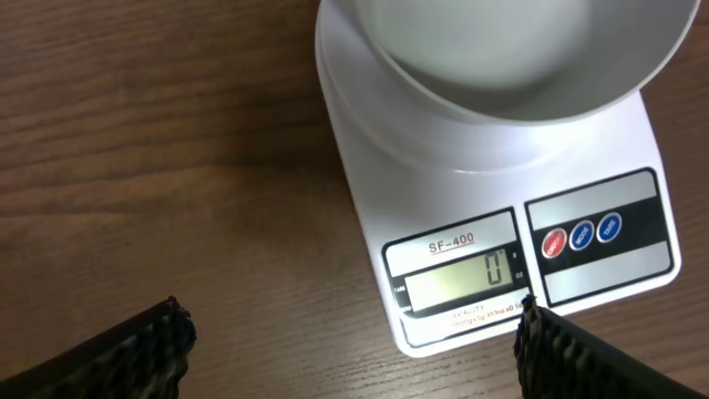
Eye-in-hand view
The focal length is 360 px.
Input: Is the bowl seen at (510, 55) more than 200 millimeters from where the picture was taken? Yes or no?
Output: no
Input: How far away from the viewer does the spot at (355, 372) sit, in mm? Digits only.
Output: 191
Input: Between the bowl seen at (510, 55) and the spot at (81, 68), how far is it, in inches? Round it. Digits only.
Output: 9
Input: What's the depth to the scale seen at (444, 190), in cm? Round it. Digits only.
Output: 17
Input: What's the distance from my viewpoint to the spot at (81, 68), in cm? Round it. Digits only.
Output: 20
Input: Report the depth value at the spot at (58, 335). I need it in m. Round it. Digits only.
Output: 0.19
